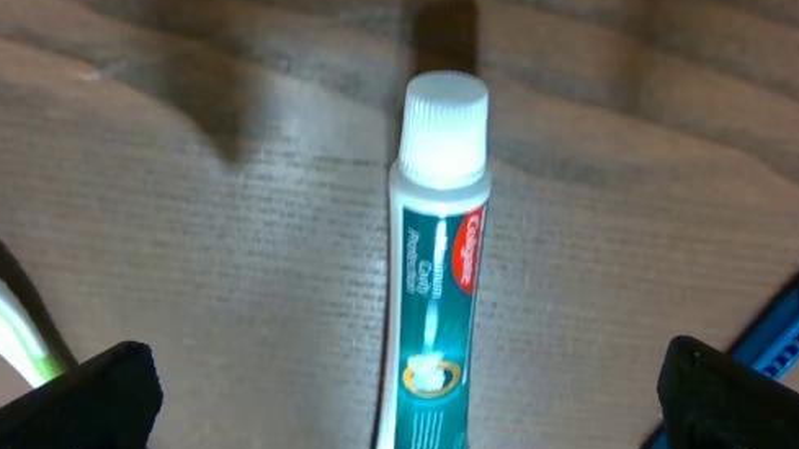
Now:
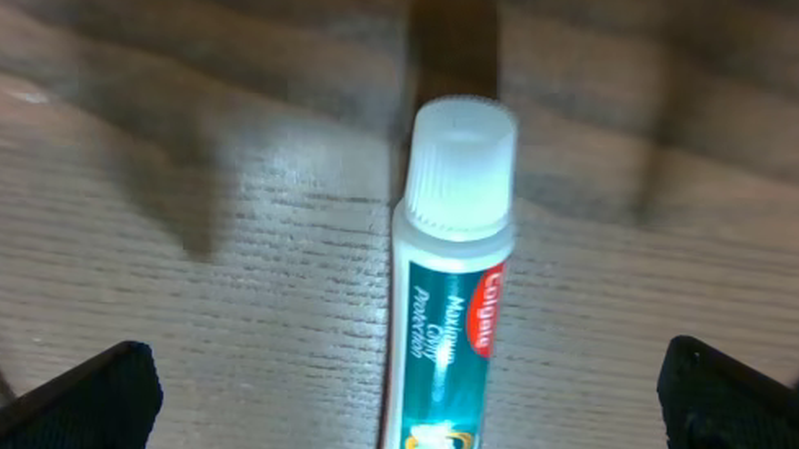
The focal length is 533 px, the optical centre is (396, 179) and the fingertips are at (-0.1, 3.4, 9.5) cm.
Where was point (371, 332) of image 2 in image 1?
[373, 281]
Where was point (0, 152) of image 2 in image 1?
[60, 123]
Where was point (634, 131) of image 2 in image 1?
[592, 101]
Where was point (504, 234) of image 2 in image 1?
[481, 183]
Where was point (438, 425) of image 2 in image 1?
[431, 355]
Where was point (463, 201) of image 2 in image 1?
[445, 156]
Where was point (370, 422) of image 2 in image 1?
[373, 365]
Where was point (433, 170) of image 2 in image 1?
[421, 130]
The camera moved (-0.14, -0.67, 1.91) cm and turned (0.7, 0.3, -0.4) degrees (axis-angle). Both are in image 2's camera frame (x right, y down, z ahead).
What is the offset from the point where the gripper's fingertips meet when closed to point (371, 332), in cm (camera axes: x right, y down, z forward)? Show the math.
Match in image 1: (373, 281)
Lens distortion: small
Corrected for the turn = (373, 281) rotated by (-0.7, -0.3, 0.4) degrees = (369, 288)
Parallax in y = 288 - 332 = -44 px
Pixels from centre = 288 - 179 = 109 px
Depth = (focal length * move down - pixels from centre * move ahead) / parallax = (533 * (-0.67) - 109 * 1.91) / (-44) = (-357.11 - 208.19) / (-44) = -565.3 / (-44) = 12.8 cm
Right of the camera = (x - centre x) * depth / focal length = (371 - 396) * 12.8 / 533 = -0.6 cm
Down from the camera = (y - centre y) * depth / focal length = (332 - 179) * 12.8 / 533 = 3.7 cm
From the fingertips = (right, down, depth) - fingertips = (-0.6, 3.7, 12.8) - (-0.1, 3.4, 9.5) = (-0.5, 0.3, 3.3) cm
Between the fingers? no
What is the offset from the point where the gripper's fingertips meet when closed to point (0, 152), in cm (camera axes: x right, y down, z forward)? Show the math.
Match in image 1: (60, 123)
Lens distortion: small
Corrected for the turn = (60, 123) rotated by (-0.7, -0.3, 0.4) degrees = (57, 127)
Parallax in x = 57 - 0 = 57 px
Pixels from centre = 57 - 396 = -339 px
Depth = (focal length * move right - pixels from centre * move ahead) / parallax = (533 * (-0.14) - (-339) * 1.91) / 57 = (-74.62 - (-647.49)) / 57 = 572.87 / 57 = 10.1 cm
Right of the camera = (x - centre x) * depth / focal length = (0 - 396) * 10.1 / 533 = -7.5 cm
Down from the camera = (y - centre y) * depth / focal length = (152 - 179) * 10.1 / 533 = -0.5 cm
From the fingertips = (right, down, depth) - fingertips = (-7.5, -0.5, 10.1) - (-0.1, 3.4, 9.5) = (-7.4, -3.9, 0.6) cm
Between the fingers? no
